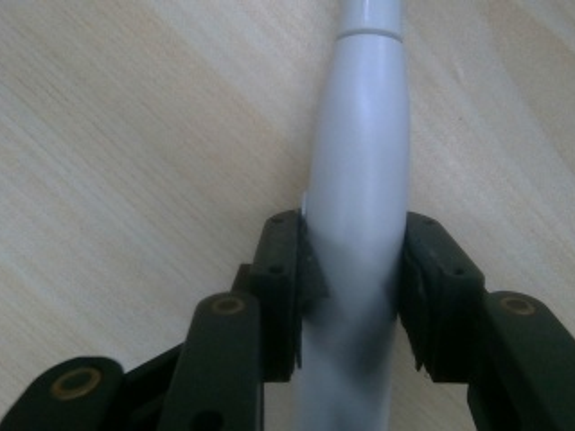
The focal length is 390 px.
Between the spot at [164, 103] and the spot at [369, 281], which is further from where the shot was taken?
spot at [164, 103]
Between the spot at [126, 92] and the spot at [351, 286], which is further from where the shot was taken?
spot at [126, 92]
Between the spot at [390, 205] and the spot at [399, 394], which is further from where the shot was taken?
spot at [399, 394]
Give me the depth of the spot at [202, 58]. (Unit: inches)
4.4
